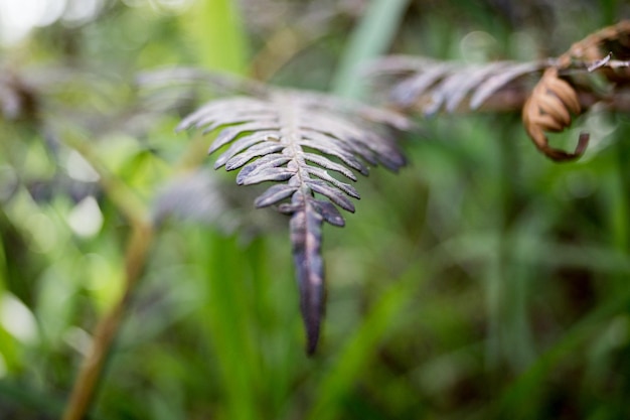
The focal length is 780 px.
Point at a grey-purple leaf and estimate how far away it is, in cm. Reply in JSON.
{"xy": [502, 81], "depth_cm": 21.7}
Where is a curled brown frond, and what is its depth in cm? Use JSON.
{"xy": [552, 114], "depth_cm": 21.2}
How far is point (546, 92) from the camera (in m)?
0.217
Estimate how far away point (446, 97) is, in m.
0.232
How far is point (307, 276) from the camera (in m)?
0.168
